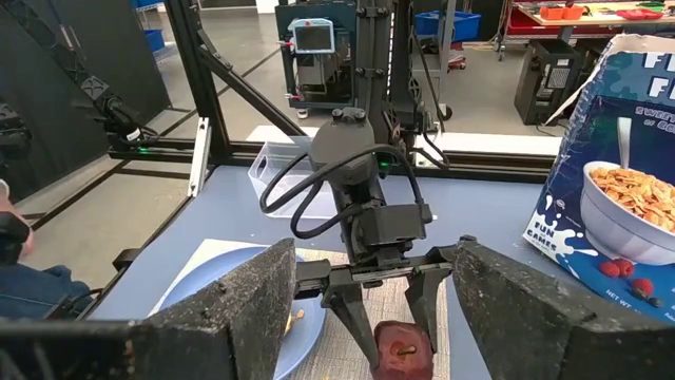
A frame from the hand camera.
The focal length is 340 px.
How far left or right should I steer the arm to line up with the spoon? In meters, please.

right by 0.275

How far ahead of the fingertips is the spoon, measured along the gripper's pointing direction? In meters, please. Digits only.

0.242

